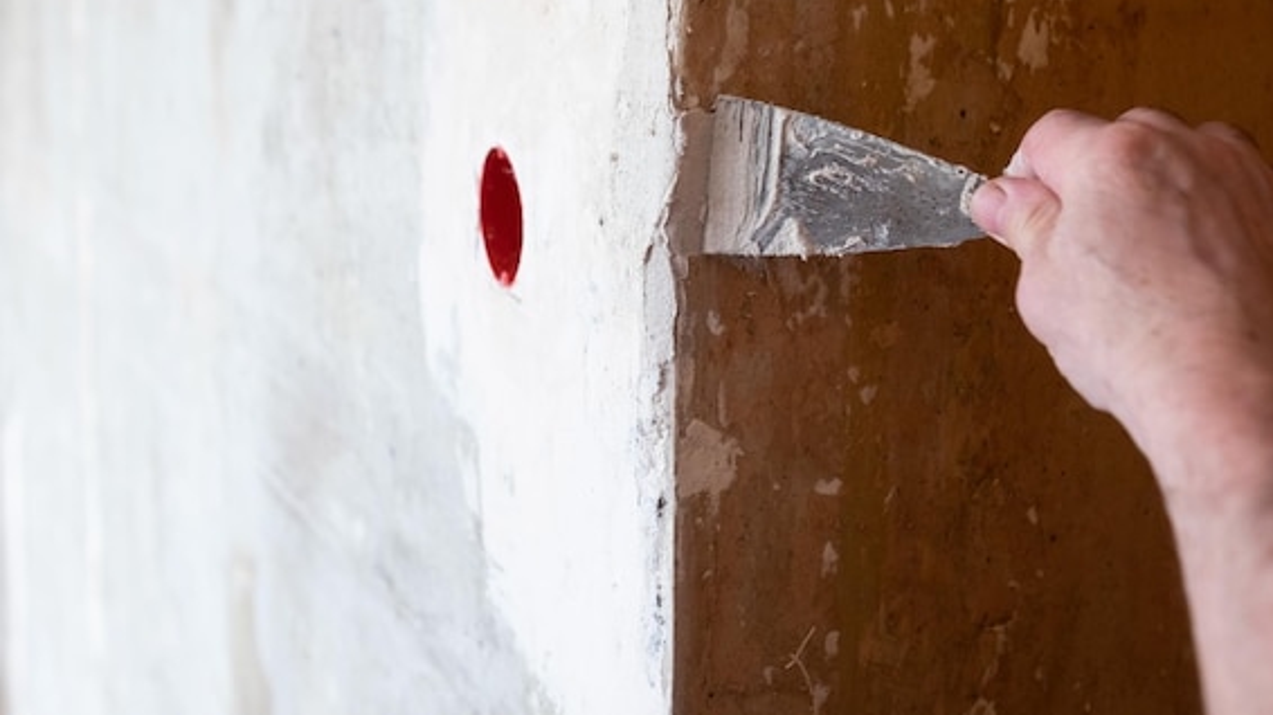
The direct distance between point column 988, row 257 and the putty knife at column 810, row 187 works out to 12 cm.
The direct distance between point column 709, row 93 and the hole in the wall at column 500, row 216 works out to 17 cm.
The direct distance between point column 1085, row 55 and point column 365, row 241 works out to 40 cm.
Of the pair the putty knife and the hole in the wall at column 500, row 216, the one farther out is the hole in the wall.
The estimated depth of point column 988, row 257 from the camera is 78 cm.
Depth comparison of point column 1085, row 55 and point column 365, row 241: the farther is point column 365, row 241.
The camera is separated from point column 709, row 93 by 71 cm.
